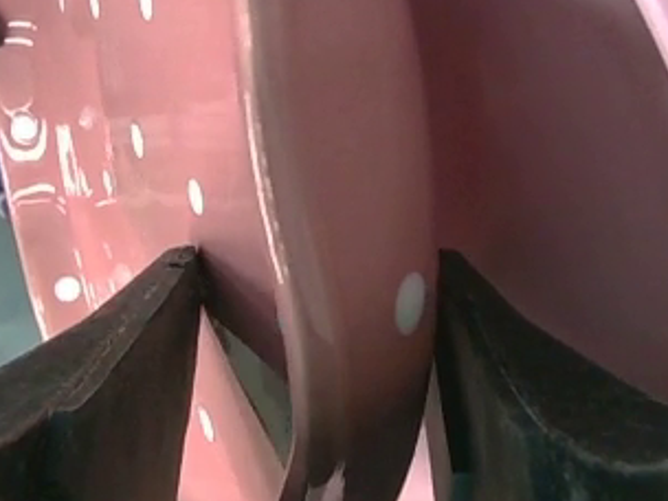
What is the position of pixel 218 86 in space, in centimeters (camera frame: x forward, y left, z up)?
(14.9, 2.0, 2.9)

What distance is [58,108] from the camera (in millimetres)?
230

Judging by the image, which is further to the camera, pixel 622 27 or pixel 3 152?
pixel 3 152

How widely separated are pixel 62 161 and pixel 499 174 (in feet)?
0.442

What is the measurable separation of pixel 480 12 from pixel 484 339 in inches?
2.32

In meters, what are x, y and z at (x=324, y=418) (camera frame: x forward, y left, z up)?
(0.104, 0.001, -0.019)

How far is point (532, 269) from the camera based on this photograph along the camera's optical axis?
0.492 ft

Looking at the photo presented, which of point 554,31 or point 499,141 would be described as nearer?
point 554,31

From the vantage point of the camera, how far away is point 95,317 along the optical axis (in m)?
0.115

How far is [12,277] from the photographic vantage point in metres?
0.569

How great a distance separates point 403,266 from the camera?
0.108 m

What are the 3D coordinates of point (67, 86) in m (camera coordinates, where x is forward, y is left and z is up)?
(0.225, 0.071, 0.043)

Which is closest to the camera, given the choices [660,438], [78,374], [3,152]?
[660,438]

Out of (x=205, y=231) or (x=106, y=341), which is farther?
(x=205, y=231)

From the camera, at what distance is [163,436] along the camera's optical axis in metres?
0.123

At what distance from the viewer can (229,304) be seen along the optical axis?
0.161 metres

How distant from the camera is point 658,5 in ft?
0.269

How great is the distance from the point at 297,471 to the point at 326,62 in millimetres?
48

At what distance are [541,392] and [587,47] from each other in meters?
0.057

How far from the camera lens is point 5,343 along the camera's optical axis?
27.07 inches

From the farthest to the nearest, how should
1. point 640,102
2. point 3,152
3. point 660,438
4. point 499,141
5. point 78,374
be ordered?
1. point 3,152
2. point 499,141
3. point 640,102
4. point 78,374
5. point 660,438

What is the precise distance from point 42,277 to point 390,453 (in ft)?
0.508

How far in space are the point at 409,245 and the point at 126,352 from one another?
0.120ft
